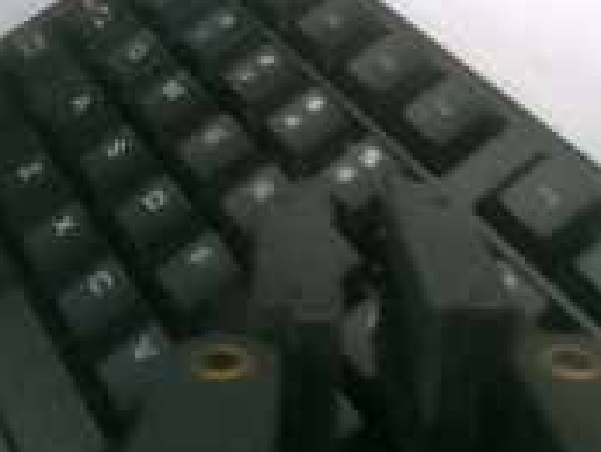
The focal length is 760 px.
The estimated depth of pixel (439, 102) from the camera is 16 cm.
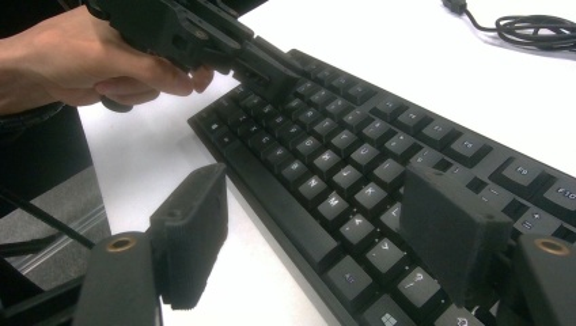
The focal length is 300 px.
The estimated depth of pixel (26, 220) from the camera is 128 cm.
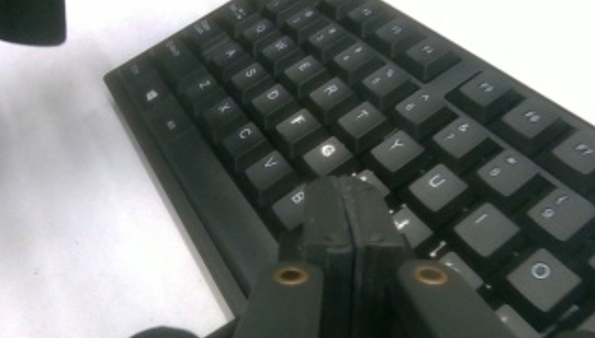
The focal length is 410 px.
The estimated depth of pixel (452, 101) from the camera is 15 cm.
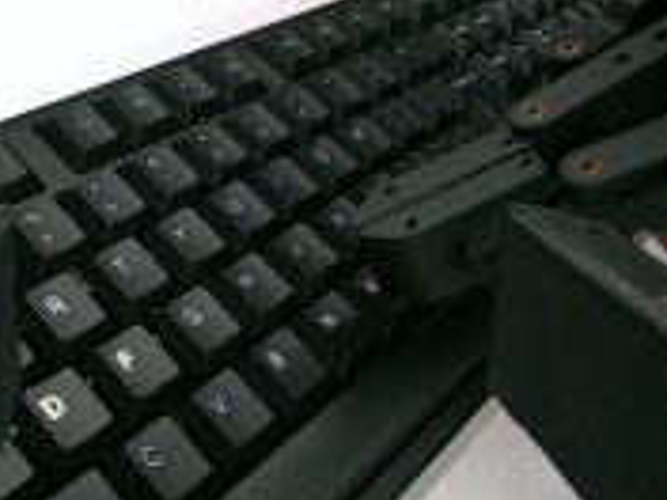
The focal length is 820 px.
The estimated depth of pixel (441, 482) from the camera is 20 cm.
